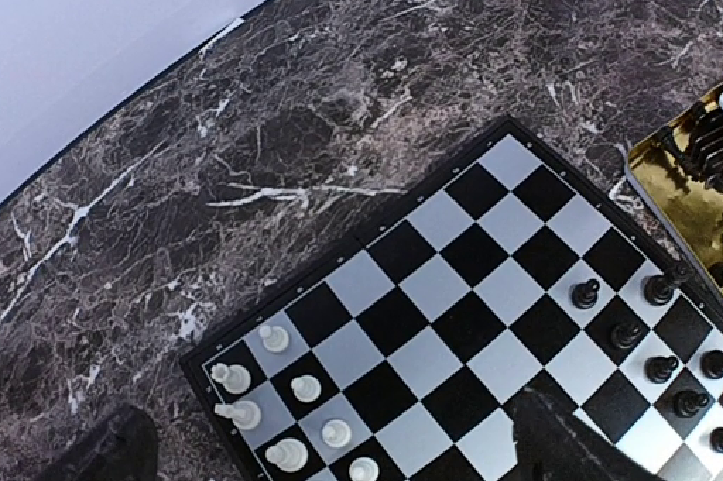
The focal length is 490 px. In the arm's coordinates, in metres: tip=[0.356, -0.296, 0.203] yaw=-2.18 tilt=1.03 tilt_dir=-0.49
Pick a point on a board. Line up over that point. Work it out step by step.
Board: at (442, 311)
Spot straight below the gripper: (400, 449)
Offset right in the image ≈ 0.030 m
Offset up in the image ≈ 0.078 m
Image right, in the arm's axes = (cos(yaw), sin(yaw)) = (cos(-2.18), sin(-2.18)) = (-0.572, -0.820)
Image up, in the arm's axes = (-sin(yaw), cos(yaw)) = (0.820, -0.572)
Move = offset right × image right + offset up × image up = 0.030 × (-0.572, -0.820) + 0.078 × (0.820, -0.572) = (0.047, -0.069) m
New position = tip + move = (0.356, -0.296) + (0.047, -0.069) = (0.403, -0.365) m
Distance to move = √(0.047² + (-0.069)²) = 0.083 m
Lined up before the move (within 0.02 m)? 0.083 ≥ 0.02, so no
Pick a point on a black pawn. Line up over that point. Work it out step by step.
Black pawn: at (583, 292)
Spot straight below the gripper: (400, 449)
Offset right in the image ≈ 0.114 m
Offset up in the image ≈ 0.075 m
Image right, in the arm's axes = (cos(yaw), sin(yaw)) = (cos(-2.18), sin(-2.18)) = (-0.572, -0.820)
Image up, in the arm's axes = (-sin(yaw), cos(yaw)) = (0.820, -0.572)
Move = offset right × image right + offset up × image up = 0.114 × (-0.572, -0.820) + 0.075 × (0.820, -0.572) = (-0.004, -0.136) m
New position = tip + move = (0.356, -0.296) + (-0.004, -0.136) = (0.352, -0.432) m
Distance to move = √((-0.004)² + (-0.136)²) = 0.136 m
Lined up before the move (within 0.02 m)? 0.136 ≥ 0.02, so no
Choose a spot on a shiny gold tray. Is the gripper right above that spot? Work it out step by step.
Shiny gold tray: at (691, 209)
Spot straight below the gripper: (400, 449)
Offset right in the image ≈ 0.218 m
Offset up in the image ≈ 0.123 m
Image right, in the arm's axes = (cos(yaw), sin(yaw)) = (cos(-2.18), sin(-2.18)) = (-0.572, -0.820)
Image up, in the arm's axes = (-sin(yaw), cos(yaw)) = (0.820, -0.572)
Move = offset right × image right + offset up × image up = 0.218 × (-0.572, -0.820) + 0.123 × (0.820, -0.572) = (-0.024, -0.249) m
New position = tip + move = (0.356, -0.296) + (-0.024, -0.249) = (0.332, -0.545) m
Distance to move = √((-0.024)² + (-0.249)²) = 0.250 m
Lined up (within 0.02 m)? 0.250 ≥ 0.02, so no
